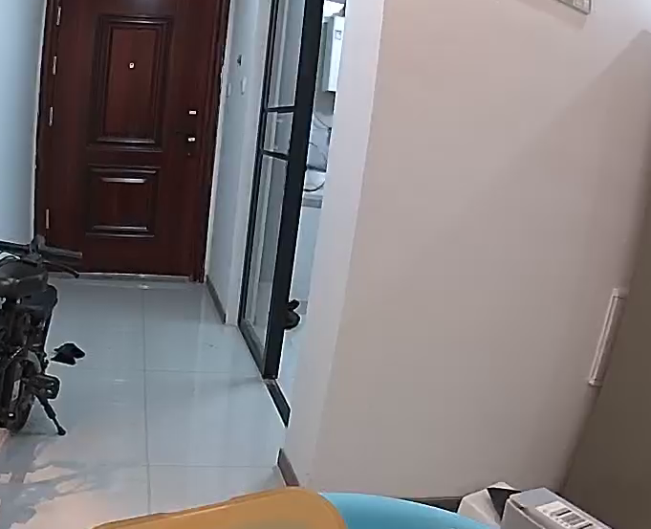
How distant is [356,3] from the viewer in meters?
1.512

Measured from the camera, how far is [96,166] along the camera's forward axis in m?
3.604

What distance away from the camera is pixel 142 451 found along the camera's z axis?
1.835 meters

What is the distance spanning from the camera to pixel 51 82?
339.3cm

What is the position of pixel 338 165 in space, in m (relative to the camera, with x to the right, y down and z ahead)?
(0.042, -0.273, 1.594)

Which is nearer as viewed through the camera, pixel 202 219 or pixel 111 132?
pixel 111 132

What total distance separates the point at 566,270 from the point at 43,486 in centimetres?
170.2

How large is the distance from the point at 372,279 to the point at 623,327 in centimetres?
88.3

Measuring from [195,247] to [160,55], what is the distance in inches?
52.48

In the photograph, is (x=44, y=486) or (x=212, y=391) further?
(x=212, y=391)

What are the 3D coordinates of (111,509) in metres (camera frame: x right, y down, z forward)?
(-0.607, 0.688, 1.485)

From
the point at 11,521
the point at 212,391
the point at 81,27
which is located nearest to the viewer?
the point at 11,521

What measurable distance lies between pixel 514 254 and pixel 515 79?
1.586 ft

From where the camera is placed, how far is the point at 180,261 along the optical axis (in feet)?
12.803

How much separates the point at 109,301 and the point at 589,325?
267.2 cm

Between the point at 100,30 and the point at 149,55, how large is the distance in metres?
0.366

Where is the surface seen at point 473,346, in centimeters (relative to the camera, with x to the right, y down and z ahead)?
(42.5, 21.6, 163.5)

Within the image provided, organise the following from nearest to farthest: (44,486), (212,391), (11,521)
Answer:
(11,521)
(44,486)
(212,391)

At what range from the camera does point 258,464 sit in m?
1.898

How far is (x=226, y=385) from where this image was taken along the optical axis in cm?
247.0

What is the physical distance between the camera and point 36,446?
1.724m

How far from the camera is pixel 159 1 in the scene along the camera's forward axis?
3488 millimetres

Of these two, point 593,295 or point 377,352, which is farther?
point 593,295
